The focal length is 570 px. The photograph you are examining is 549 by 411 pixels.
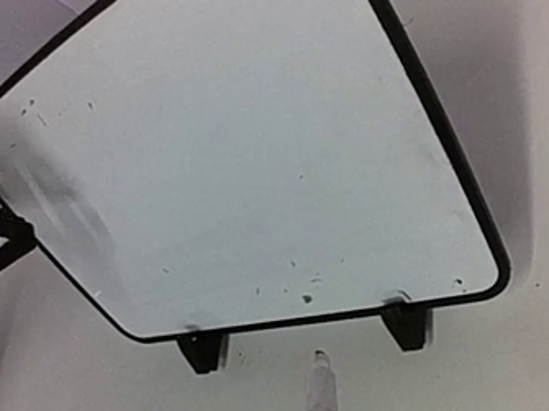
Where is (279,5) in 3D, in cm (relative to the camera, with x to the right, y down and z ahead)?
(0.1, -7.7, 20.8)

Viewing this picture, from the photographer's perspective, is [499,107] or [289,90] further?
[499,107]

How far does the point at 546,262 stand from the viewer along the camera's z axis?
27.3cm

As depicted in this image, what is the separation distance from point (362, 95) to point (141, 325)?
0.260 meters

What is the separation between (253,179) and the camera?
271mm

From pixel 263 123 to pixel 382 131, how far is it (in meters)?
0.053

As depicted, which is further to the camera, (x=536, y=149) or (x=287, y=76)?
(x=536, y=149)

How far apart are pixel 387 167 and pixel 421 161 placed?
1.6 centimetres

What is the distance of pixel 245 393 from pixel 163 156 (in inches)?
7.01

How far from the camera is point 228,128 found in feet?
0.838

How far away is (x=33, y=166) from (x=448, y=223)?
0.789 feet

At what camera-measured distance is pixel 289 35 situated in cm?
21.5

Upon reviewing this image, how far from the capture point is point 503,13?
1.170 ft

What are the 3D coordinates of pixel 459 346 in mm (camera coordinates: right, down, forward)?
(100, 75, 286)

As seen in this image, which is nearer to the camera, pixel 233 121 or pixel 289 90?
pixel 289 90

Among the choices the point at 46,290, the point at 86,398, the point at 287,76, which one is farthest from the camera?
the point at 46,290

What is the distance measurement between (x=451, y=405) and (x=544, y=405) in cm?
5.1

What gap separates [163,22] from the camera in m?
0.229

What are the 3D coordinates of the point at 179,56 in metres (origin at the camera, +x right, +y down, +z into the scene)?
(-0.041, -0.065, 0.238)

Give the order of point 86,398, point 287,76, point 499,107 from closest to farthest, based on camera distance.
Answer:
point 287,76
point 499,107
point 86,398

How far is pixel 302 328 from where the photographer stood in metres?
0.358

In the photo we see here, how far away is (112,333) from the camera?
491 millimetres

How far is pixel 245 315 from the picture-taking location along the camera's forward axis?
0.346 m
